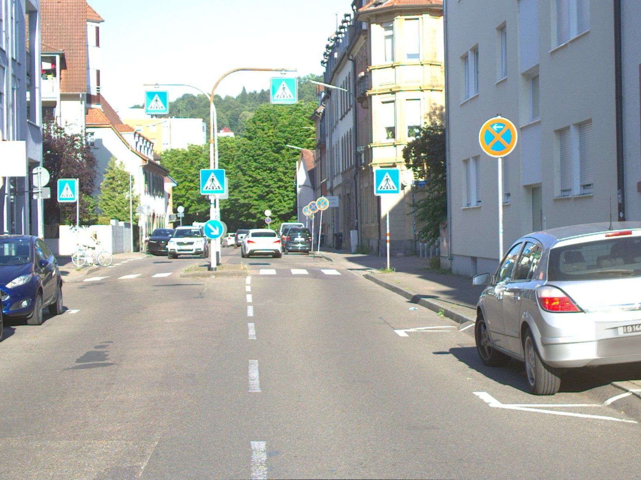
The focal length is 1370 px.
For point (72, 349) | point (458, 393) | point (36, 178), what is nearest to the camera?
point (458, 393)

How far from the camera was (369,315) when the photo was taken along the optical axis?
23.7 metres

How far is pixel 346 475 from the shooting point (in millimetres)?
8516

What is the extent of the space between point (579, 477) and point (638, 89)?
13014mm

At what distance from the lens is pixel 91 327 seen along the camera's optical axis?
21.8m

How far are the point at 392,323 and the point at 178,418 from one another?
1110 centimetres

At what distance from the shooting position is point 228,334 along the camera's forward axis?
19461 millimetres

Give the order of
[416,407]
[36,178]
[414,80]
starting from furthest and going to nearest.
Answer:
1. [414,80]
2. [36,178]
3. [416,407]

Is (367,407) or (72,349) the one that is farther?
(72,349)

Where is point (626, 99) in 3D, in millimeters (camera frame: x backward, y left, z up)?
(-21674, -4844, 2210)

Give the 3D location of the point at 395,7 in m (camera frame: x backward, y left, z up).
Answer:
(-58.93, -3.21, 9.93)

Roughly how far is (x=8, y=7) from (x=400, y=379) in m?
30.2

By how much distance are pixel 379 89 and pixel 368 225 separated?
46.2ft

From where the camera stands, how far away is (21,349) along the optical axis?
18229mm

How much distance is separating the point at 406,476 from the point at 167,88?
3984 centimetres

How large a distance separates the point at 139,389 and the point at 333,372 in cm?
237

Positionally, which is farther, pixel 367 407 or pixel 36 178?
pixel 36 178

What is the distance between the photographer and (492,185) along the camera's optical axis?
1327 inches

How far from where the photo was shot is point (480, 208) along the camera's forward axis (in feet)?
117

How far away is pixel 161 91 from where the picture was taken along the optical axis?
155ft

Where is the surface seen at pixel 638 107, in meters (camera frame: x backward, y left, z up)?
(-20.55, -4.77, 1.98)

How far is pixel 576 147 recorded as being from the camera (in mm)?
25615

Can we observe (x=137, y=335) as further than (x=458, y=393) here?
Yes
